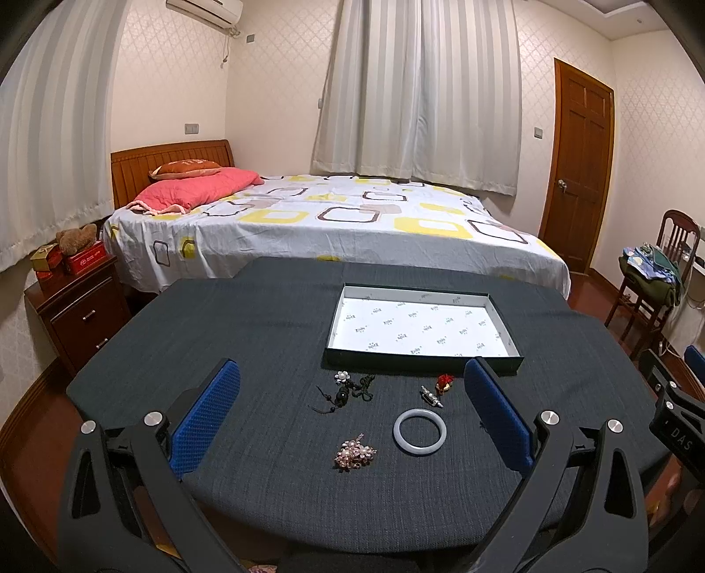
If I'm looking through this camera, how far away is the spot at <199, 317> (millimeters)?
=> 497 mm.
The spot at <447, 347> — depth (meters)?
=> 0.453 m.
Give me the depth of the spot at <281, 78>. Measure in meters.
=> 1.764 m.
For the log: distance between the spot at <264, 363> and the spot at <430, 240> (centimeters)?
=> 59.2 cm.
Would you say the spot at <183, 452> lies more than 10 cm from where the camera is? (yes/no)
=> No.
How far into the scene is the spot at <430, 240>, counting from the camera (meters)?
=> 0.786 m.
